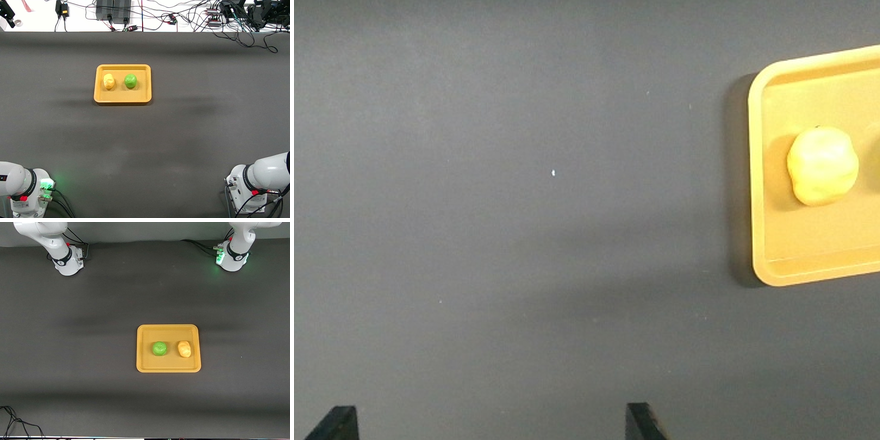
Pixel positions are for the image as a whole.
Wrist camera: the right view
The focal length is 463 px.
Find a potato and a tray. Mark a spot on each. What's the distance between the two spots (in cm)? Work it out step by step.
Potato: pixel (821, 164), depth ≈ 50.4 cm
Tray: pixel (768, 208), depth ≈ 56.7 cm
Gap across the image ≈ 4.7 cm
Depth gap = 56.7 − 50.4 = 6.3 cm
Distance = √(gap across the image² + depth gap²) = √(4.7² + 6.3²) = 7.9 cm
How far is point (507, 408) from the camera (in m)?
0.64
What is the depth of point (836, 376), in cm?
63.0
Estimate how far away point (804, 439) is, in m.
0.66
